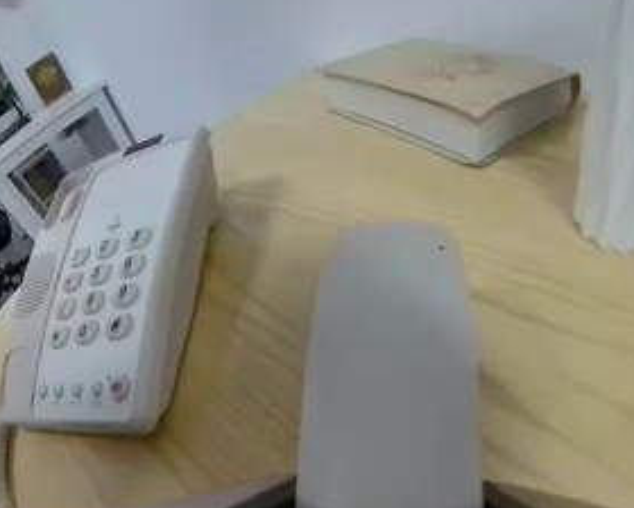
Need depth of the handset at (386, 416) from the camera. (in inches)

Around 3.6 in.

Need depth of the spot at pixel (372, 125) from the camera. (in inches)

Around 13.6 in.

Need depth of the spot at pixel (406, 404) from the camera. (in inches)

Around 3.6 in.

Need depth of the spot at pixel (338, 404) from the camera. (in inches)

Around 3.8 in.

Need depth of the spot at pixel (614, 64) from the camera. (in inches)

Around 4.2 in.

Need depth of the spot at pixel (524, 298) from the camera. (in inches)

Around 6.4 in.

